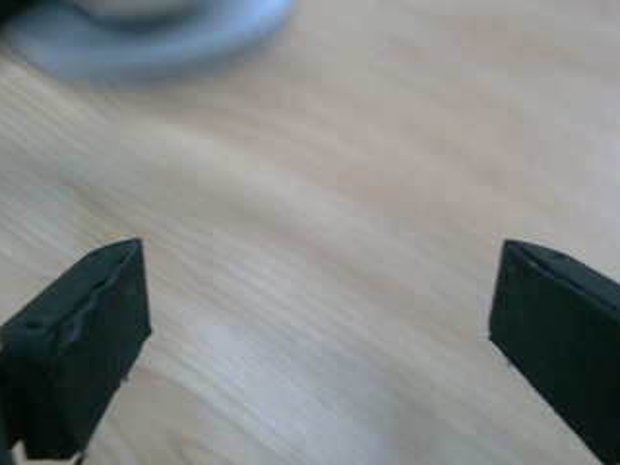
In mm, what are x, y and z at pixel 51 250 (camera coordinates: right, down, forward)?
(-93, 7, 144)

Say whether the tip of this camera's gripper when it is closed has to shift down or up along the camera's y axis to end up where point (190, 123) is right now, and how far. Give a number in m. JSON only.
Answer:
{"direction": "up", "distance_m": 0.058}

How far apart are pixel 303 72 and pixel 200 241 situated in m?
0.112

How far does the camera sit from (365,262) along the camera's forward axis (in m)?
0.154

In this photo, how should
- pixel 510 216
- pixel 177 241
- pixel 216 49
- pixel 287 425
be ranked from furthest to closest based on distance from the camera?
pixel 216 49
pixel 510 216
pixel 177 241
pixel 287 425

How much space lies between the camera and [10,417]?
0.193 ft

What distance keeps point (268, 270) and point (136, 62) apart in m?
0.122

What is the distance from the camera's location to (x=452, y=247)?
0.528ft

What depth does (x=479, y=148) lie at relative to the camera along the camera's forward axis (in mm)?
193

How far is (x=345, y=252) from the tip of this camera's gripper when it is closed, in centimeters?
4.4

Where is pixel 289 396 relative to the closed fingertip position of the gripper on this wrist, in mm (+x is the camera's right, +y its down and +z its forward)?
(-7, 40, 12)

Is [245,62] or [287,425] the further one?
[245,62]

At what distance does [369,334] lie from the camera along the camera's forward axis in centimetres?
13.8

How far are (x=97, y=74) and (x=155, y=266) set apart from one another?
112mm

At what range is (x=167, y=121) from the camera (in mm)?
187

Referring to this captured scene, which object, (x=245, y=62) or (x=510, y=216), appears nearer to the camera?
(x=510, y=216)

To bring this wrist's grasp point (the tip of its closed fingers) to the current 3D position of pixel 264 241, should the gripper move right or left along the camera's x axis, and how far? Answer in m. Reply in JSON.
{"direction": "left", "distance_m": 0.018}

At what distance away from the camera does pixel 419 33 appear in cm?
24.4

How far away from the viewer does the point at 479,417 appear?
0.417 feet

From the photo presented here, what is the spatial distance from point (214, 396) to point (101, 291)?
64 millimetres

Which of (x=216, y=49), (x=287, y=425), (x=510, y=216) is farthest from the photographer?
(x=216, y=49)

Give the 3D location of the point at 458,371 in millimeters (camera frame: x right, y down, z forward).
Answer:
(46, 43, 134)

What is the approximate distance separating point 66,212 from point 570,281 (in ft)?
0.525

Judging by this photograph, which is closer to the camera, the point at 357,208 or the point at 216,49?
the point at 357,208

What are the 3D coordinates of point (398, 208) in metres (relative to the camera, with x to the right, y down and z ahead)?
(0.035, -0.010, 0.169)

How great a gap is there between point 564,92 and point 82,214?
0.235m

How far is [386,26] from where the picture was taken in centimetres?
24.7
